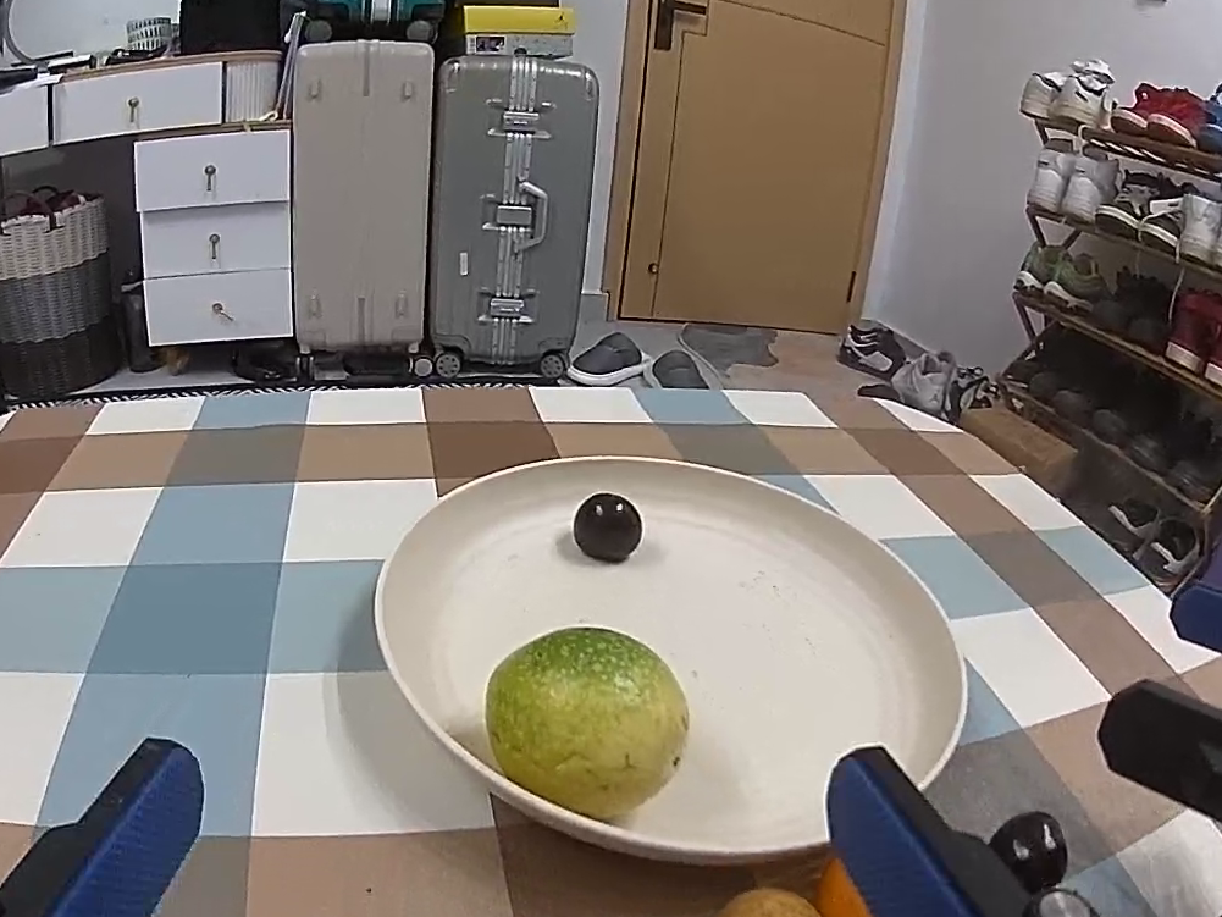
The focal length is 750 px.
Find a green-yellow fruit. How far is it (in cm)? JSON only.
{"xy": [586, 721], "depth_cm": 20.0}
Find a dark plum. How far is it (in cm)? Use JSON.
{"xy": [608, 529], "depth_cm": 33.0}
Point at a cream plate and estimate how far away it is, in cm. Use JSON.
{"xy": [828, 645], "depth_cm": 29.3}
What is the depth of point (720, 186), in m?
2.253
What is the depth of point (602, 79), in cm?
202.4
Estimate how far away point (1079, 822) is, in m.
0.214
